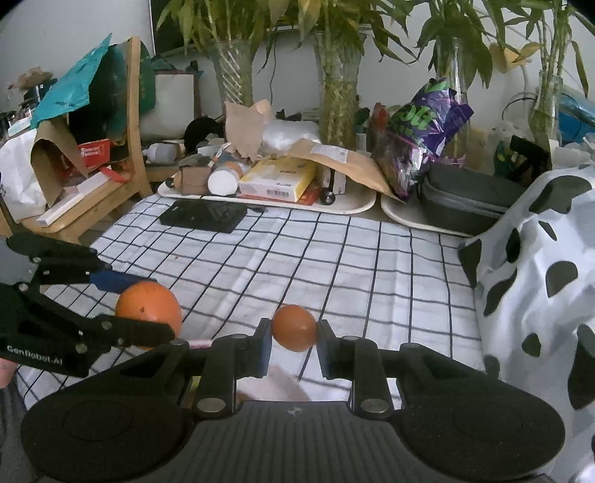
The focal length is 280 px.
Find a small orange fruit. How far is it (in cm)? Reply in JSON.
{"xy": [293, 327], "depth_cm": 13.9}
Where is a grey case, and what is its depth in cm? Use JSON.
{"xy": [468, 196], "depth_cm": 31.6}
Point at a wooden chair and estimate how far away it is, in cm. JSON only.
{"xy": [111, 185], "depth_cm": 71.3}
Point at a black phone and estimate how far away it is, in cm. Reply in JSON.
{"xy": [203, 216], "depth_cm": 42.5}
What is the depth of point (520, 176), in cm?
37.8
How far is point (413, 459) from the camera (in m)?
0.037
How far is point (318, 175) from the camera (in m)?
0.483
